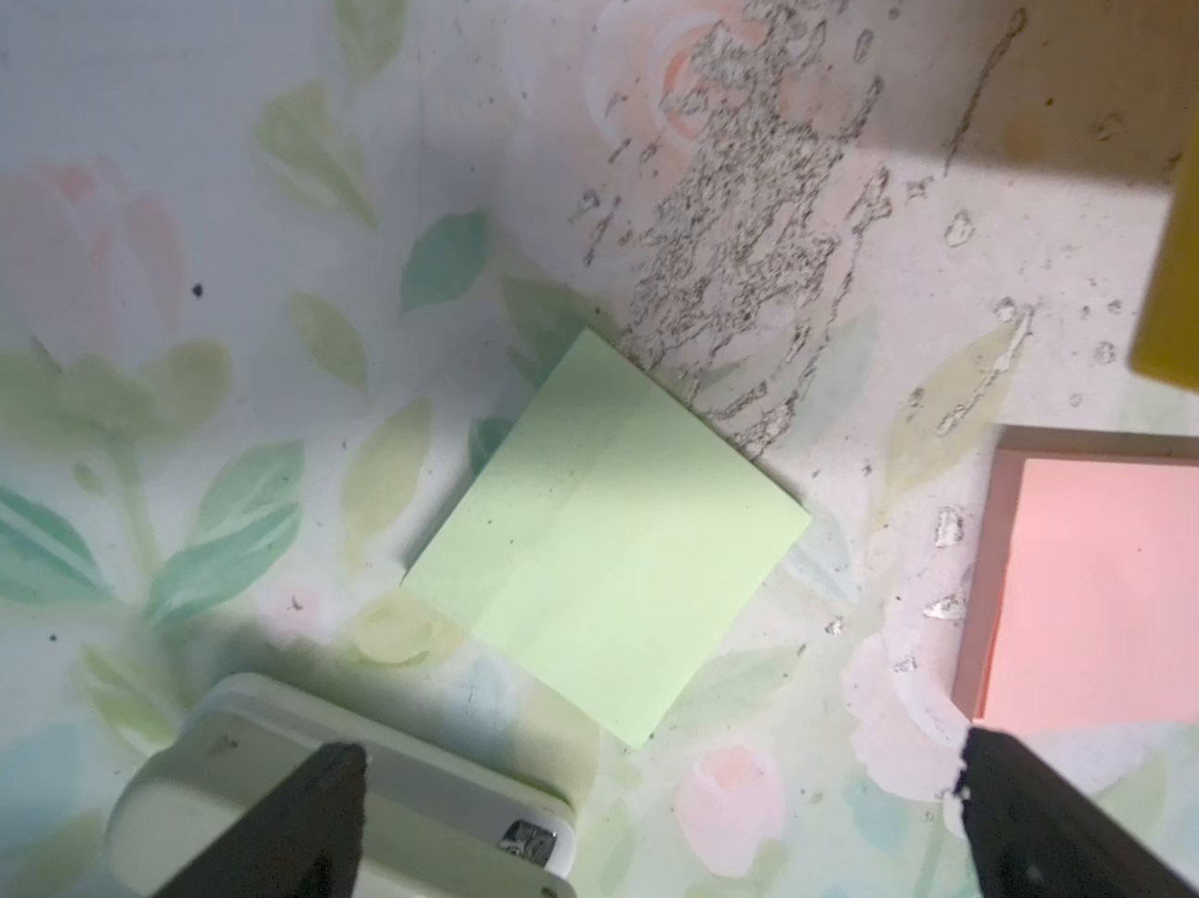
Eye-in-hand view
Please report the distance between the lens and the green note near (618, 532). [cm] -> 16.1 centimeters
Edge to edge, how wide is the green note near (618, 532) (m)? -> 0.076 meters
